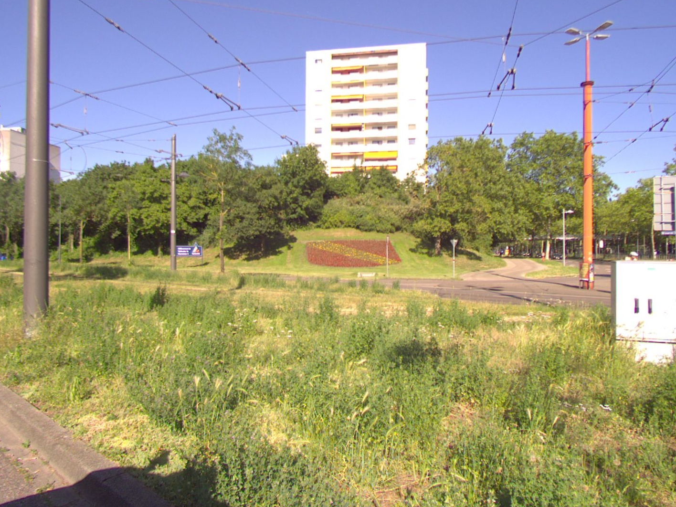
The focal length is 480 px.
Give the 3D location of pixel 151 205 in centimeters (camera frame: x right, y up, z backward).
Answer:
(-2070, 515, -5238)

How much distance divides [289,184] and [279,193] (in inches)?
348

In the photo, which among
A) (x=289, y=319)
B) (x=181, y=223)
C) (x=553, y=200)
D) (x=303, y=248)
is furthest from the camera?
(x=553, y=200)

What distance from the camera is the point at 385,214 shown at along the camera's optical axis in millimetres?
53724

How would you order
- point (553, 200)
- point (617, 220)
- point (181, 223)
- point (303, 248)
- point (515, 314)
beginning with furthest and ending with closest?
point (617, 220) > point (553, 200) > point (181, 223) > point (303, 248) > point (515, 314)

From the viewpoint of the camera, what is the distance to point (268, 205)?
4592 centimetres

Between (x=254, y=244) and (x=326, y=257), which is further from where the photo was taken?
(x=254, y=244)

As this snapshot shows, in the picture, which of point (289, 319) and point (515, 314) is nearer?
point (289, 319)

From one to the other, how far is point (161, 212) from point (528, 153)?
181 ft

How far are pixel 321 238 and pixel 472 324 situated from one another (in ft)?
145

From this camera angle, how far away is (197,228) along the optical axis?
62.3m

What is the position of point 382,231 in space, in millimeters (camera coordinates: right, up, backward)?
(4950, 2441, -52991)

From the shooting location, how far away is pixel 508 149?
74402 millimetres

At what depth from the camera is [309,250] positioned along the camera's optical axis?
48.4 m

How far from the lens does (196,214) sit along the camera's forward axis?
179ft

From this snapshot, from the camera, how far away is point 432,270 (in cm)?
4305

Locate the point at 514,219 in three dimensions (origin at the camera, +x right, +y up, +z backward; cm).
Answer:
(2590, 487, -6992)

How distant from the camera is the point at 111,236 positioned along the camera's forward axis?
5988 cm

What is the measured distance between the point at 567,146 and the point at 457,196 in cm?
3312

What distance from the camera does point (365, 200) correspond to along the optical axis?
56542 millimetres

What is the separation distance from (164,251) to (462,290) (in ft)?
139

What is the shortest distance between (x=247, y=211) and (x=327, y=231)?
1270cm
